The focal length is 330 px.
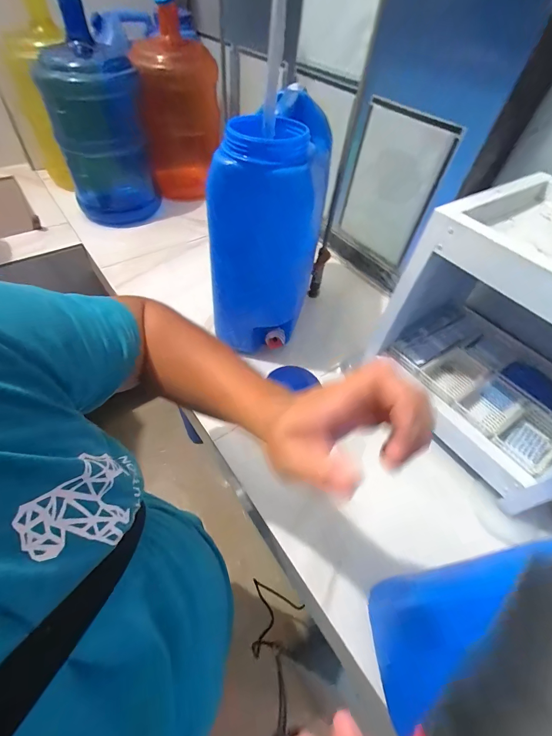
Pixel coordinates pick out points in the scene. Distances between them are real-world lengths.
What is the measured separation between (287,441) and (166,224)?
1.04 meters

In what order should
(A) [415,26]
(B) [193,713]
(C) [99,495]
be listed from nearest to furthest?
(C) [99,495]
(B) [193,713]
(A) [415,26]

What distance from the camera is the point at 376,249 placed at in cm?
87.9

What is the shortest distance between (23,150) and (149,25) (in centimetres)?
65.2

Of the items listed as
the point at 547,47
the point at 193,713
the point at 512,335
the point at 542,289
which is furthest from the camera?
the point at 512,335

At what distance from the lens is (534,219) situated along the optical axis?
523 mm

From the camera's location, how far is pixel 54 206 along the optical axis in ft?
3.39

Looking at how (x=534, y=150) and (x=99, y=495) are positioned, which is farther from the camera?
(x=534, y=150)

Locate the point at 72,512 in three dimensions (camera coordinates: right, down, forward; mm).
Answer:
(-139, 97, 219)

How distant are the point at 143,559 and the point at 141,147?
117.8cm

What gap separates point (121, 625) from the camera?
25.3cm

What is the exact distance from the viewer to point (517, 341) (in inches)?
27.72

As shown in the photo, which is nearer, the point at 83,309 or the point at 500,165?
the point at 83,309

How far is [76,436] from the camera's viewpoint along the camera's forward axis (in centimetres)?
23.8

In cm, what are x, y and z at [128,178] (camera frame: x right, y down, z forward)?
(-48.7, -62.4, 103.9)

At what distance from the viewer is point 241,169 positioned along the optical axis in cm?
43.5

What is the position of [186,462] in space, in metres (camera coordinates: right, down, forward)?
(-0.405, 0.424, 1.474)

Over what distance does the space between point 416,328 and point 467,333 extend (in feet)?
0.38

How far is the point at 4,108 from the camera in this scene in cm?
105.8

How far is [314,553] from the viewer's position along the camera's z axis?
20.29 inches

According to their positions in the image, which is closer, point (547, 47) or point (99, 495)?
point (99, 495)

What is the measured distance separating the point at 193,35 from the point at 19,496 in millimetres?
1505

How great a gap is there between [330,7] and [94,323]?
0.94 meters
